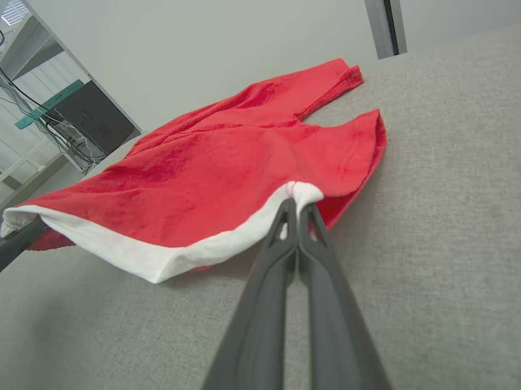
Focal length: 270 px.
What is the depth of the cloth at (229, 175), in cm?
20.8
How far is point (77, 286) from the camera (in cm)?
25.1
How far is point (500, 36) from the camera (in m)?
0.26
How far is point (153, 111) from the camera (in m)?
0.96
